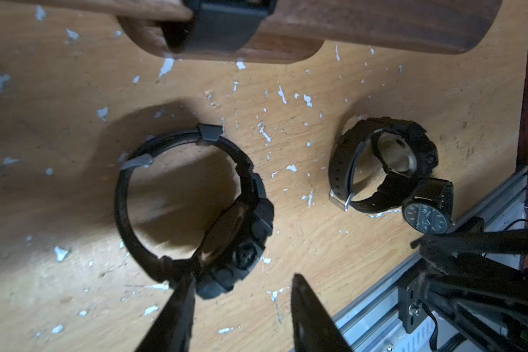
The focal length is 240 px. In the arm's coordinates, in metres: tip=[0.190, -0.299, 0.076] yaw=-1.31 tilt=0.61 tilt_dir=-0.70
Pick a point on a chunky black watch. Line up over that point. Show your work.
Chunky black watch: at (194, 214)
Spot straight below the gripper: (186, 222)
Gap right in the picture ≈ 0.006 m
Gap up in the picture ≈ 0.004 m
Picture right, in the arm's axes = (cos(yaw), sin(yaw)) = (cos(-1.31), sin(-1.31)) = (0.258, -0.966)
Picture up, in the arm's axes = (-sin(yaw), cos(yaw)) = (0.966, 0.258)
Move = gap right × picture right + gap up × picture up = 0.006 × (0.258, -0.966) + 0.004 × (0.966, 0.258) = (0.005, -0.005) m
Goal = tip + move = (0.190, -0.299) + (0.005, -0.005) = (0.195, -0.304) m
Length of the move = √(0.005² + (-0.005)²) = 0.007 m
Already lined up (within 0.02 m)? 0.007 < 0.02, so yes
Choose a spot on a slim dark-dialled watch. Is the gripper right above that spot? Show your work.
Slim dark-dialled watch: at (427, 216)
Spot straight below the gripper: (186, 222)
Gap right in the picture ≈ 0.246 m
Gap up in the picture ≈ -0.035 m (measured parallel to the ground, though from here the point appears above the landing spot)
Picture right, in the arm's axes = (cos(yaw), sin(yaw)) = (cos(-1.31), sin(-1.31)) = (0.258, -0.966)
Picture up, in the arm's axes = (-sin(yaw), cos(yaw)) = (0.966, 0.258)
Move = gap right × picture right + gap up × picture up = 0.246 × (0.258, -0.966) + (-0.035) × (0.966, 0.258) = (0.030, -0.247) m
Goal = tip + move = (0.190, -0.299) + (0.030, -0.247) = (0.220, -0.546) m
Length of the move = √(0.030² + (-0.247)²) = 0.249 m
Lined up (within 0.02 m)? 0.249 ≥ 0.02, so no
